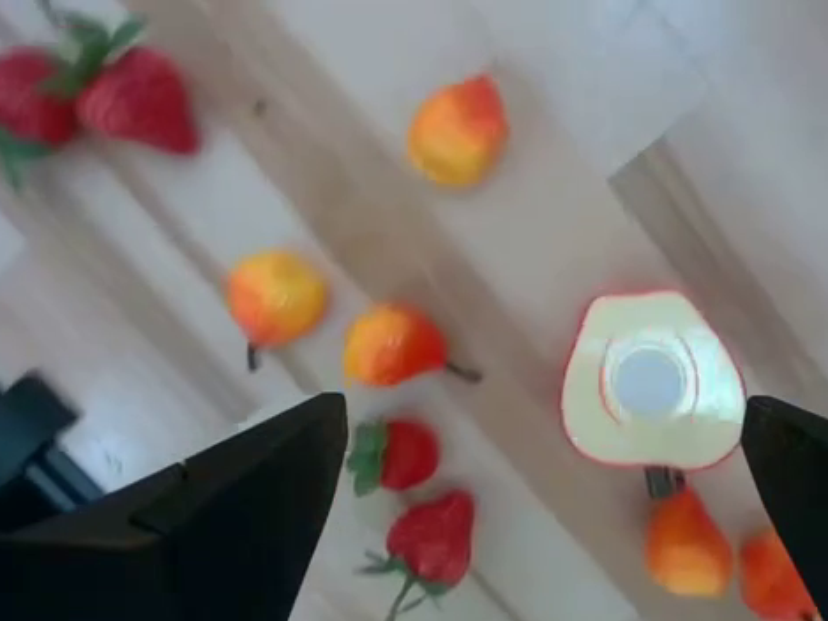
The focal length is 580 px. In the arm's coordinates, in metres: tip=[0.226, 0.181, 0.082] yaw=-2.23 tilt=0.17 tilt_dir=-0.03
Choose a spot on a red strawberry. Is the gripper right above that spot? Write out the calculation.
Red strawberry: pixel (133, 106)
Where the gripper would land: (552, 314)
Error right in the picture ~ -0.127 m
Error up in the picture ~ 0.068 m
Picture right, in the arm's axes = (cos(yaw), sin(yaw)) = (cos(-2.23), sin(-2.23)) = (-0.612, -0.790)
Picture up, in the arm's axes = (-sin(yaw), cos(yaw)) = (0.790, -0.612)
Move = error right * picture right + error up * picture up = -0.127 * (-0.612, -0.790) + 0.068 * (0.790, -0.612) = (0.131, 0.059) m
New position = tip + move = (0.226, 0.181) + (0.131, 0.059) = (0.357, 0.240) m
Length of the move = sqrt(0.131**2 + 0.059**2) = 0.144 m
Lined up (within 0.02 m)? 0.144 >= 0.02, so no
